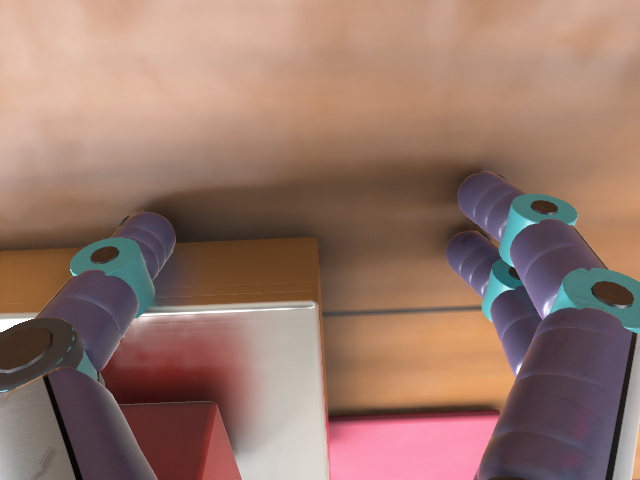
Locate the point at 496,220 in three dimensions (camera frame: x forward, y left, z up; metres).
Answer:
(0.098, -0.042, 0.005)

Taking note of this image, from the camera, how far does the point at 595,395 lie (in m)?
0.05

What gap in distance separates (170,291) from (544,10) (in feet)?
0.36

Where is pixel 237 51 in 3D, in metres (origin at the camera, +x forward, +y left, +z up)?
(0.095, 0.019, 0.044)

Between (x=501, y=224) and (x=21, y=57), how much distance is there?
11.9 cm

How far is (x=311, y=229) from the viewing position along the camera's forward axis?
12.4 centimetres

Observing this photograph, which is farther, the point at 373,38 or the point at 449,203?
the point at 449,203

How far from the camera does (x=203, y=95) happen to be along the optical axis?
0.10m

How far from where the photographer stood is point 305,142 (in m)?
0.11

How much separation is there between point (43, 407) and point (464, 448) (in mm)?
181

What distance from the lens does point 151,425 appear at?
10.9 cm

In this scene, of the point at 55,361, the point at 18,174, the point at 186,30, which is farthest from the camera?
the point at 18,174

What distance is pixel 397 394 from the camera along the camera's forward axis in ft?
0.57

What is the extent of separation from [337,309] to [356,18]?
91 millimetres

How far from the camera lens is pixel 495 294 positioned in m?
0.10

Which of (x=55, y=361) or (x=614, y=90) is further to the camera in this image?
(x=614, y=90)

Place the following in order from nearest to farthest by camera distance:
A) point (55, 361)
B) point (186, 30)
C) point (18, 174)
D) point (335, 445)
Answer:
point (55, 361), point (186, 30), point (18, 174), point (335, 445)

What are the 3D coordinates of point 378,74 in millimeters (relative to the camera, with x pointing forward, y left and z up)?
(98, -14, 40)

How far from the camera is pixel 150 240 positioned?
0.11m

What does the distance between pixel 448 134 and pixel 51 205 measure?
0.371 feet

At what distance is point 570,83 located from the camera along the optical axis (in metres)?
0.10

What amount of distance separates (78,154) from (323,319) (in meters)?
0.09

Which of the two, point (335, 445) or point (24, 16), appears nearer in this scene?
point (24, 16)
